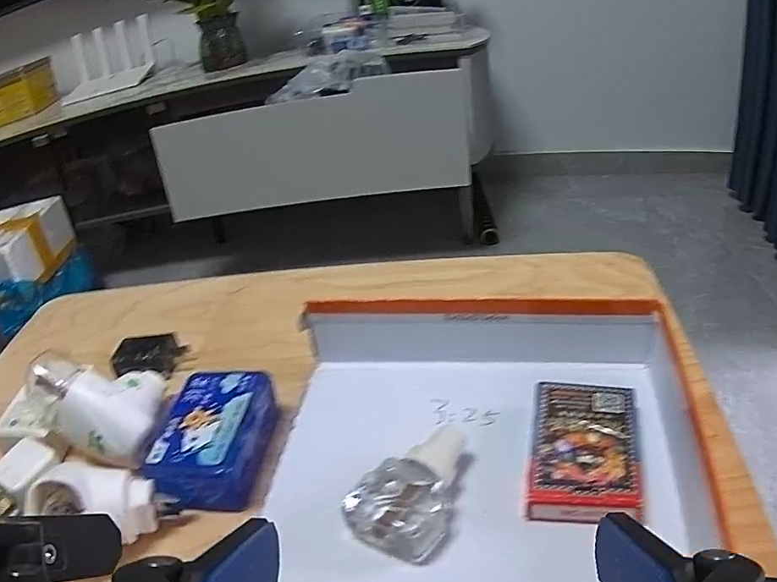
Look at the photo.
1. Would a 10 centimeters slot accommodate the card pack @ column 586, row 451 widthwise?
yes
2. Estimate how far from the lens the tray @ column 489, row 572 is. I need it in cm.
The depth is 28.2 centimeters.
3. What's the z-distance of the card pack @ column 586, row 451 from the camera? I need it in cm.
Maybe 31.0 centimeters.
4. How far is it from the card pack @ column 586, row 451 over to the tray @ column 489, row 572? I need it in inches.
About 3.1 inches.
